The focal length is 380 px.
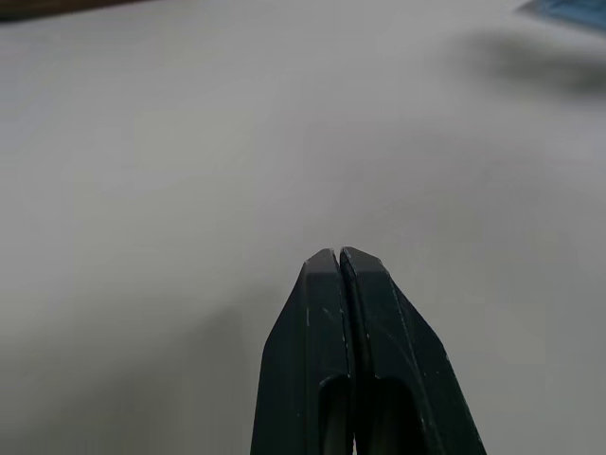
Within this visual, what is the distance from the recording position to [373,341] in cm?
6.2

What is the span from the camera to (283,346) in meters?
0.063

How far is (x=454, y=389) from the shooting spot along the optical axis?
5.8 centimetres

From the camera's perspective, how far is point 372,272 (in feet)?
0.249

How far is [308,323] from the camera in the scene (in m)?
0.064

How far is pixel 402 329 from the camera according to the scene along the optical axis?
0.212 feet

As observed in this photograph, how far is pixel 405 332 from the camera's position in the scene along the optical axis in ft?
0.210

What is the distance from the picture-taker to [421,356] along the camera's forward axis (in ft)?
0.202
